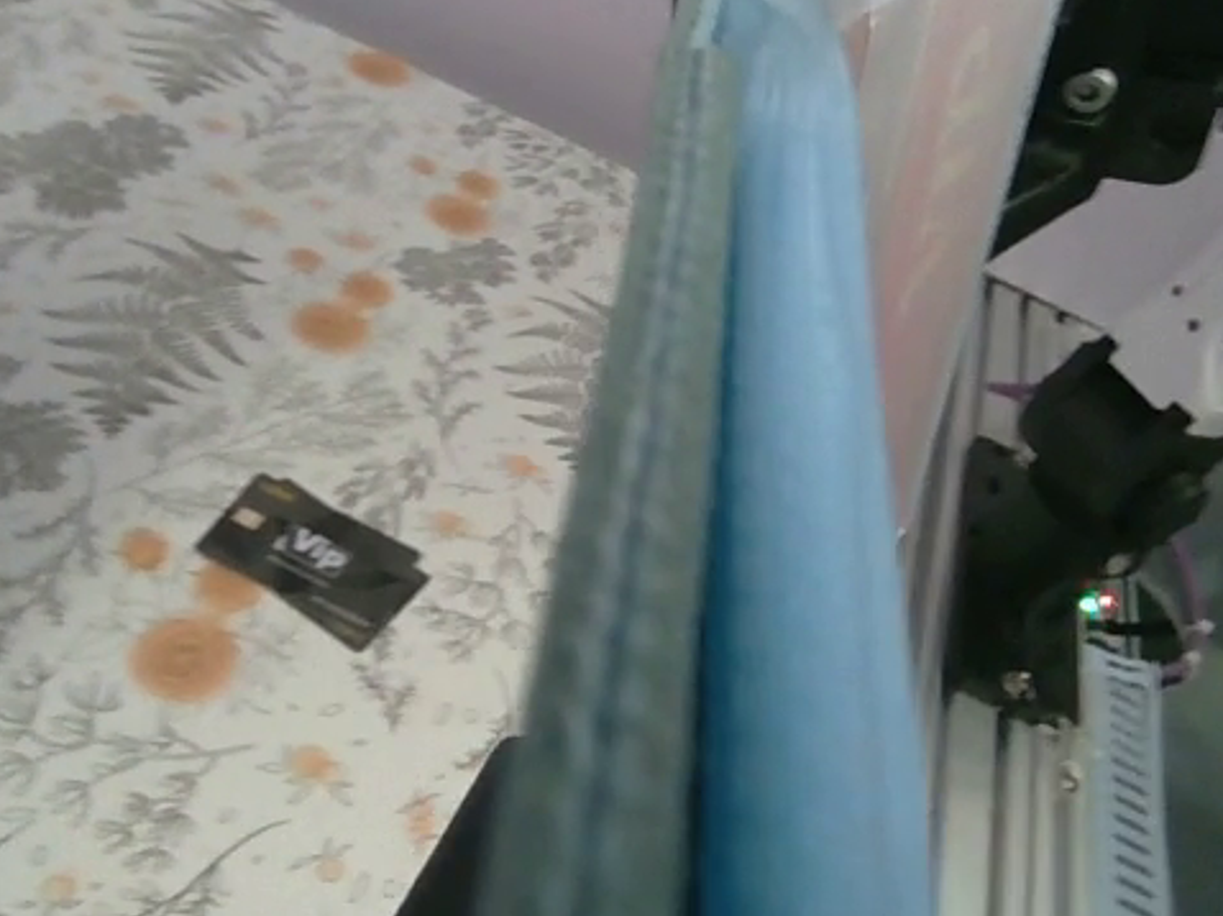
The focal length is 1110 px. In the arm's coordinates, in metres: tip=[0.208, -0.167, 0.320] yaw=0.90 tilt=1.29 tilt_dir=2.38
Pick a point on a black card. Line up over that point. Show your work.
Black card: at (341, 571)
Spot straight below the gripper: below the image
Error right in the image ≈ -0.024 m
Error up in the image ≈ 0.264 m
Image right, in the arm's axes = (cos(yaw), sin(yaw)) = (cos(0.90), sin(0.90)) = (0.622, 0.783)
Image up, in the arm's axes = (-sin(yaw), cos(yaw)) = (-0.783, 0.622)
Move = error right × image right + error up × image up = -0.024 × (0.622, 0.783) + 0.264 × (-0.783, 0.622) = (-0.222, 0.145) m
Goal = tip + move = (0.208, -0.167) + (-0.222, 0.145) = (-0.014, -0.022) m
Distance to move = √((-0.222)² + 0.145²) = 0.265 m
Lined up to begin with (within 0.02 m)? 0.265 ≥ 0.02, so no
